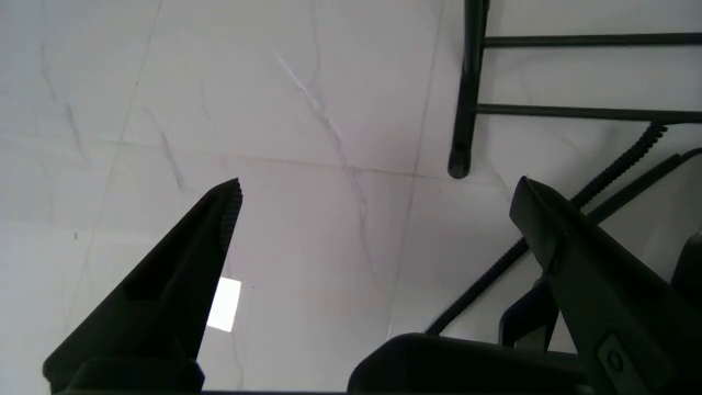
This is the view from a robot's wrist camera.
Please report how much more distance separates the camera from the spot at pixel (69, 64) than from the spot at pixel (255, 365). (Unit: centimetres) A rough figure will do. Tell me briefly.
Just about 32 centimetres.
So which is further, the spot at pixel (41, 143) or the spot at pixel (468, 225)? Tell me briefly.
The spot at pixel (41, 143) is farther.
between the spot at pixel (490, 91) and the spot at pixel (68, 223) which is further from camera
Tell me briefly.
That's the spot at pixel (68, 223).
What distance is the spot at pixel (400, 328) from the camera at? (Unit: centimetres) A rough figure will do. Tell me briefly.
The camera is 66 centimetres from the spot at pixel (400, 328).
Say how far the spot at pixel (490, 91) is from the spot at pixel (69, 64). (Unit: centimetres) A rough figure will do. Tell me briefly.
They're about 117 centimetres apart.
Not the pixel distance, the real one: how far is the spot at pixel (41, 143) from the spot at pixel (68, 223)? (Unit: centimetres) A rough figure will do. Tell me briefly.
Approximately 28 centimetres.
